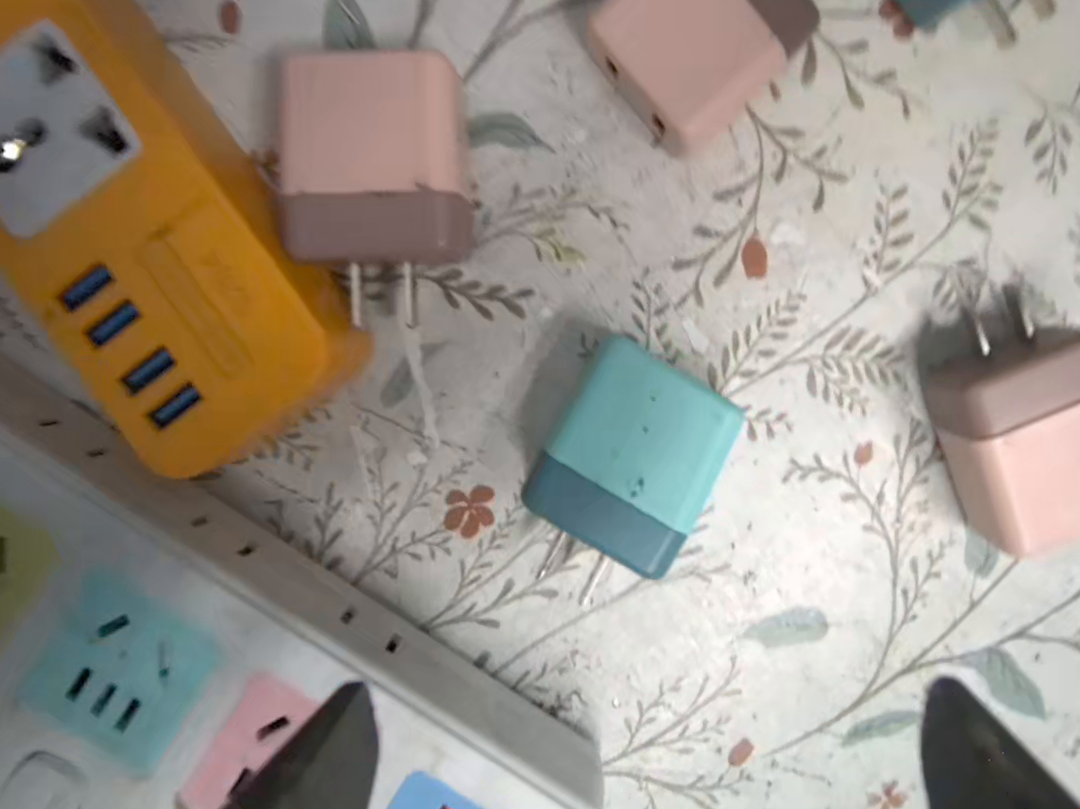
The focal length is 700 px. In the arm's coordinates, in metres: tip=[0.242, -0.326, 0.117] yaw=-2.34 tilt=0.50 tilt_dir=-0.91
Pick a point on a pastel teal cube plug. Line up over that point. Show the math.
Pastel teal cube plug: at (620, 484)
Going straight down, the gripper lands at: (621, 549)
Offset right in the image ≈ 0.000 m
Offset up in the image ≈ 0.015 m
Image right, in the arm's axes = (cos(yaw), sin(yaw)) = (cos(-2.34), sin(-2.34)) = (-0.696, -0.718)
Image up, in the arm's axes = (-sin(yaw), cos(yaw)) = (0.718, -0.696)
Move = offset right · image right + offset up · image up = 0.000 · (-0.696, -0.718) + 0.015 · (0.718, -0.696) = (0.011, -0.010) m
Target = tip + move = (0.242, -0.326) + (0.011, -0.010) = (0.253, -0.336) m
Distance to move = √(0.011² + (-0.010)²) = 0.015 m
Already lined up (within 0.02 m)? 0.015 < 0.02, so yes
